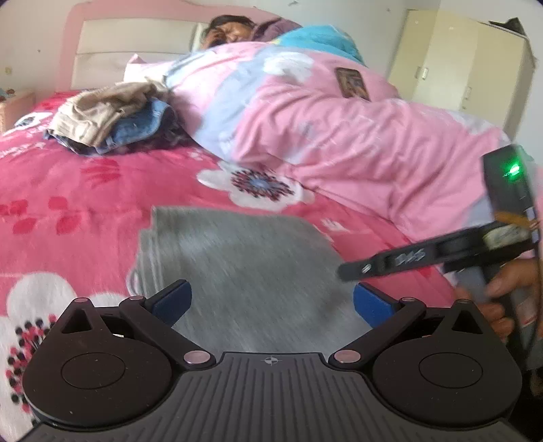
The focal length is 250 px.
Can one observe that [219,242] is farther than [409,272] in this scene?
No

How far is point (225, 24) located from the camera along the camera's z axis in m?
0.81

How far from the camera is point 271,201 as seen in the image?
1.480 ft

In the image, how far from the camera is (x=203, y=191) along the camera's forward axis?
0.42 metres

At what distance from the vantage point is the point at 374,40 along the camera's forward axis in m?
1.37

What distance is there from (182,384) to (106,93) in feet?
1.97

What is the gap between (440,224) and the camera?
1.253ft

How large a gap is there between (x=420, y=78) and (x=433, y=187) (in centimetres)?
145.9

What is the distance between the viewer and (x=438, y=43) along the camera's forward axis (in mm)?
1082

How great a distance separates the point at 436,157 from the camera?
13.97 inches

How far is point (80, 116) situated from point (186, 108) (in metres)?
0.27

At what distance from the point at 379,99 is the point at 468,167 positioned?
29.7 cm

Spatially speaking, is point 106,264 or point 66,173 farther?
point 66,173

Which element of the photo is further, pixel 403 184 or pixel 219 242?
pixel 403 184

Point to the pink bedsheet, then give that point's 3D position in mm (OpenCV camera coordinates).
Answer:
(85, 190), at (-314, -52, 340)

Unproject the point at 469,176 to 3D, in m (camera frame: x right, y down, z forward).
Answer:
(0.334, -0.077, 0.334)

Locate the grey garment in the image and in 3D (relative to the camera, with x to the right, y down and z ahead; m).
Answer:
(237, 268), at (-0.032, 0.041, 0.225)

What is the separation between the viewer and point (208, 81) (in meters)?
0.56

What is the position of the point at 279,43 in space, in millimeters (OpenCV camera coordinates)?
(22, -581, 683)
